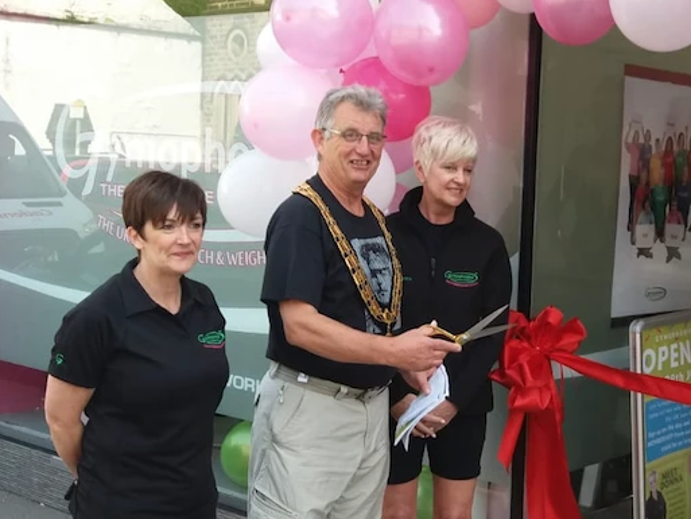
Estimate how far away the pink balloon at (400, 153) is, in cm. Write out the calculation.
Endpoints: (399, 140), (399, 173)
Actual span ≈ 10.9 cm
Span in the image = 173 - 140 = 33 px
Focal length ≈ 1060 px
Distance from the camera = focal length · actual span / span in the image = 1060 · 10.9 / 33 = 350.1 cm
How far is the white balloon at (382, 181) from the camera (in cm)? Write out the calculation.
Endpoints: (388, 154), (367, 198)
Actual span ≈ 15.5 cm
Span in the image = √((388 - 367)² + (198 - 154)²) = 49 px
Distance from the camera = focal length · actual span / span in the image = 1060 · 15.5 / 49 = 335.3 cm
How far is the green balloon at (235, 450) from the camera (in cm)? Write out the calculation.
Endpoints: (242, 420), (237, 487)
Actual span ≈ 28.7 cm
Span in the image = √((242 - 237)² + (487 - 420)²) = 67 px
Distance from the camera = focal length · actual span / span in the image = 1060 · 28.7 / 67 = 454.1 cm
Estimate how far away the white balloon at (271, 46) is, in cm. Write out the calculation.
Endpoints: (267, 22), (294, 64)
Actual span ≈ 16.4 cm
Span in the image = √((294 - 267)² + (64 - 22)²) = 50 px
Distance from the camera = focal length · actual span / span in the image = 1060 · 16.4 / 50 = 347.7 cm
